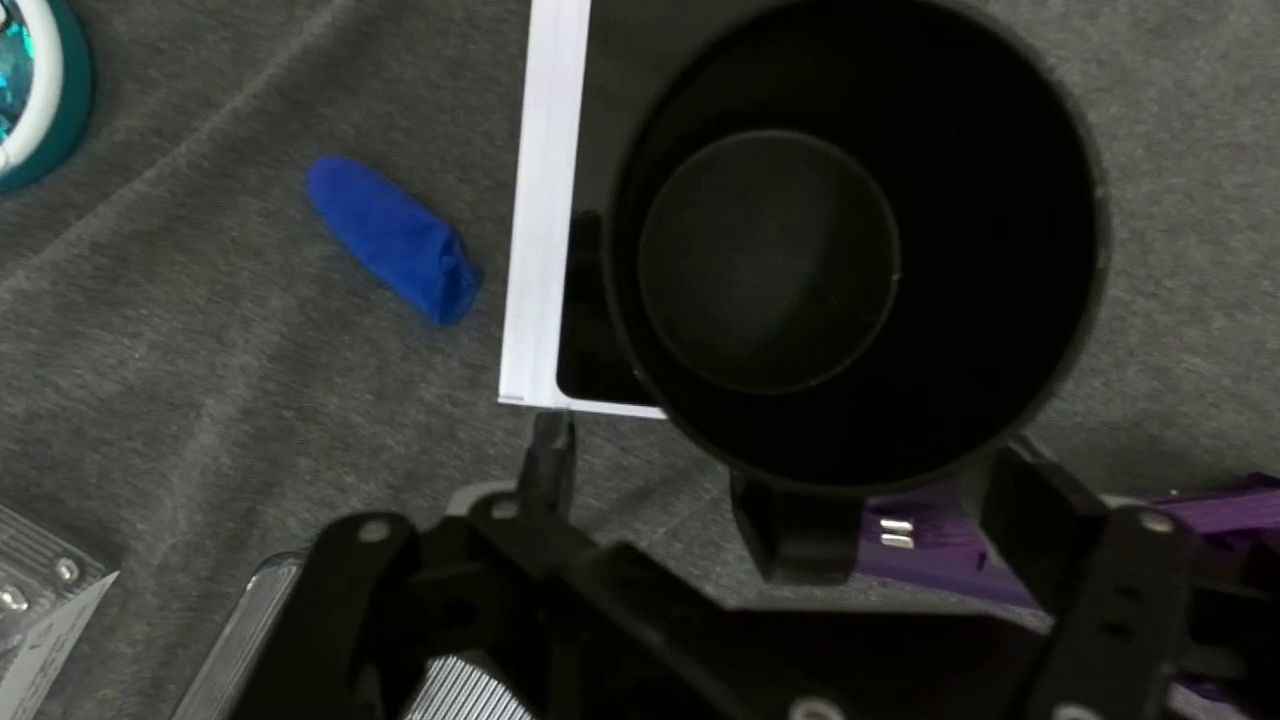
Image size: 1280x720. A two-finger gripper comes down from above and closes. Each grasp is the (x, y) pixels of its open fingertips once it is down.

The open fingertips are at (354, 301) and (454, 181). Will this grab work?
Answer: Yes

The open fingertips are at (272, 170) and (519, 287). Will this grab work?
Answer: No

